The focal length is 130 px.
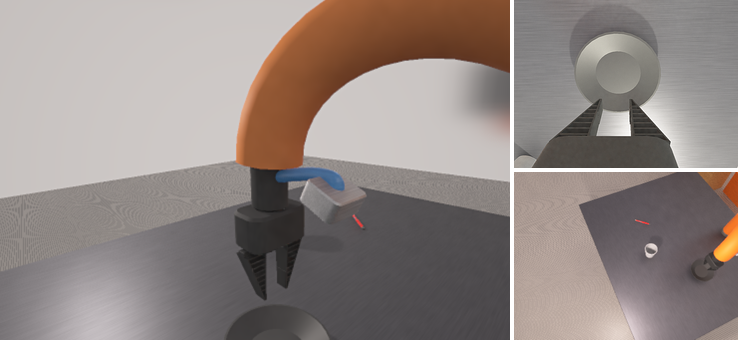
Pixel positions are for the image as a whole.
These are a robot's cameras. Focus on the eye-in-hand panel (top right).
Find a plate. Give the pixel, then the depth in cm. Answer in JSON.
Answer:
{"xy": [617, 71], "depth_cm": 23.9}

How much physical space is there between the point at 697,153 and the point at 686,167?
56mm

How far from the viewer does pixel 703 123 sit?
29.5cm

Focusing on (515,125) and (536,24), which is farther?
(515,125)

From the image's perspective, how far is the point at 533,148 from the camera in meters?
0.323

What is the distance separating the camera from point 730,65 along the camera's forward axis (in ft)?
0.789

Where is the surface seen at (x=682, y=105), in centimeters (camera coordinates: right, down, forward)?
(11.6, 4.3, 27.4)

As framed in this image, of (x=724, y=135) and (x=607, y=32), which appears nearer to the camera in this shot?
(x=607, y=32)

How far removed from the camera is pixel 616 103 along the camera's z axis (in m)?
0.255

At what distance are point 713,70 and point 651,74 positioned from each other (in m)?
0.115

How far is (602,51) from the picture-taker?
0.219 metres

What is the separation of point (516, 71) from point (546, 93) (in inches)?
2.48

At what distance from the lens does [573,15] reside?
0.673ft

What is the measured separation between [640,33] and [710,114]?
0.738 ft

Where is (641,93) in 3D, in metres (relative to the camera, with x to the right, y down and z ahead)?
(0.028, 0.017, 0.248)

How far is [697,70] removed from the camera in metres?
0.243

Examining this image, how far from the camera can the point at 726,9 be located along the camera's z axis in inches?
8.02
